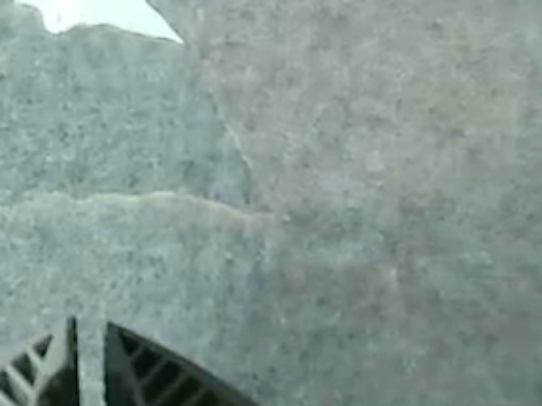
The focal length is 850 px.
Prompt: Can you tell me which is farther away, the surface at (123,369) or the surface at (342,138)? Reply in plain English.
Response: It's the surface at (342,138).

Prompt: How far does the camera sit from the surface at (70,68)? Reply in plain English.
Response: 7.3 inches, roughly.

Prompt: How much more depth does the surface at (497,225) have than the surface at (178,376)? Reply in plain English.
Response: 1.9 inches, approximately.

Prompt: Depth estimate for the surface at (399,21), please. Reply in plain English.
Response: Approximately 7.0 inches.

